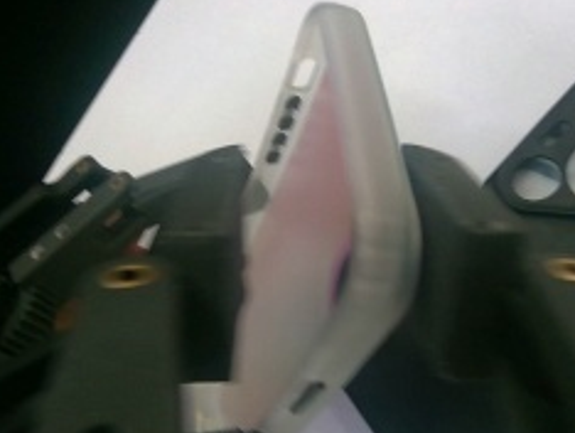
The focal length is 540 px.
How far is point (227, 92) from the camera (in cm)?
36.5
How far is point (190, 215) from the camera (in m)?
0.086
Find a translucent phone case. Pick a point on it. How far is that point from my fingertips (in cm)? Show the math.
Where the fingertips would meet: at (323, 232), depth ~ 11.2 cm
Translucent phone case: at (330, 237), depth ~ 9.7 cm
Ahead = object depth - fingertip depth = 9.7 - 11.2 = -1.5 cm
Right of the fingertips ~ 0.0 cm
Down from the fingertips ~ 0.0 cm
Distance = sqrt(ahead**2 + right**2 + down**2) = sqrt((-1.5)**2 + 0.0**2 + 0.0**2) = 1.5 cm
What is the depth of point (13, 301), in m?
0.168
